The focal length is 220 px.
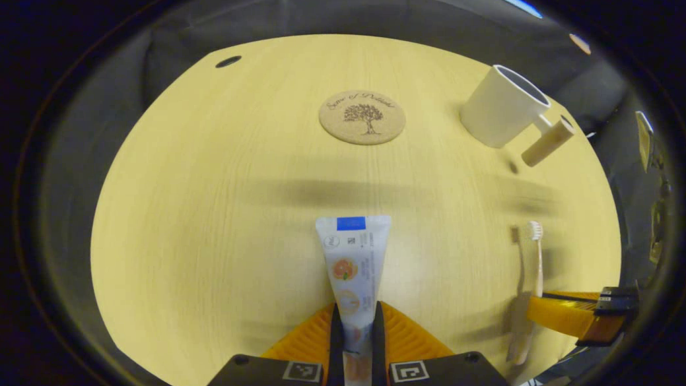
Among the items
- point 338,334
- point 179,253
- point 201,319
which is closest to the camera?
point 338,334

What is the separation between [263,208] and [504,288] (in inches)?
9.90

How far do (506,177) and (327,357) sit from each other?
27.2 centimetres

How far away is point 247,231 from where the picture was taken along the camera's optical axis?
167 millimetres

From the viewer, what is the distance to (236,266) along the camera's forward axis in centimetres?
15.3

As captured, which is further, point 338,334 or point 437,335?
point 437,335

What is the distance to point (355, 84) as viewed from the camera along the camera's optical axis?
0.27m

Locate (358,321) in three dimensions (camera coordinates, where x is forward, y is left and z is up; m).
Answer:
(0.094, -0.007, -0.078)

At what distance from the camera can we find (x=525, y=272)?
150 mm

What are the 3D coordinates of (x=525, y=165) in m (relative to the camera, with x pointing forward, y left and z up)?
(0.215, -0.254, 0.054)

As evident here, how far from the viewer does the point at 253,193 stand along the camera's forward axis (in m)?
0.18

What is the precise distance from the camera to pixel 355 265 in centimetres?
10.1

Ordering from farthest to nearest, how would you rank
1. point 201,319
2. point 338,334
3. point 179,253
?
1. point 179,253
2. point 201,319
3. point 338,334

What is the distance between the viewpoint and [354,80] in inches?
10.78

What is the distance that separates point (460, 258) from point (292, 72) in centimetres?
37.1

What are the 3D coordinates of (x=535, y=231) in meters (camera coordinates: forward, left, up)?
(0.146, -0.197, -0.037)

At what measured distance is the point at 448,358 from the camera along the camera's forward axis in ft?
0.17

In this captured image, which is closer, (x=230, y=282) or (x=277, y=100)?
(x=230, y=282)

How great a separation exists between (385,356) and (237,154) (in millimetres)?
232

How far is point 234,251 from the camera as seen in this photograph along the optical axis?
159 millimetres

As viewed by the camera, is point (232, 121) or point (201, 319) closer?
point (201, 319)

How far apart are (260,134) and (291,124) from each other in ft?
0.12

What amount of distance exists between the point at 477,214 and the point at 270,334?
9.02 inches
